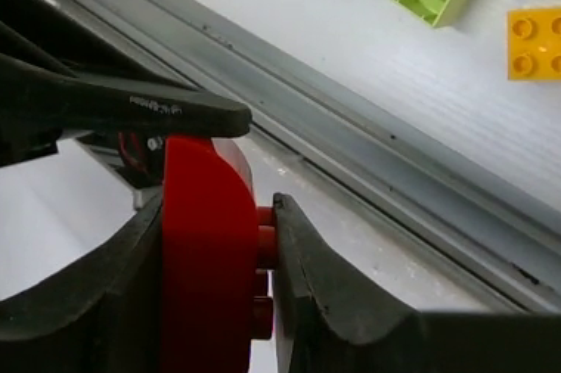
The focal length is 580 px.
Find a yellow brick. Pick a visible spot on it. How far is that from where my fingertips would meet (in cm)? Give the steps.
Where the fingertips would meet: pixel (223, 208), depth ≈ 14.9 cm
Yellow brick: pixel (549, 39), depth ≈ 24.6 cm
Forward = object depth − fingertip depth = 24.6 − 14.9 = 9.7 cm
Right of the fingertips ≈ 13.5 cm
Down from the fingertips ≈ -6.0 cm
Total distance = √(forward² + right² + down²) = √(9.7² + 13.5² + (-6.0)²) = 17.7 cm
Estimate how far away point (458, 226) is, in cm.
32.9
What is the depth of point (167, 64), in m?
0.479
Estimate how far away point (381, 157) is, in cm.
35.2
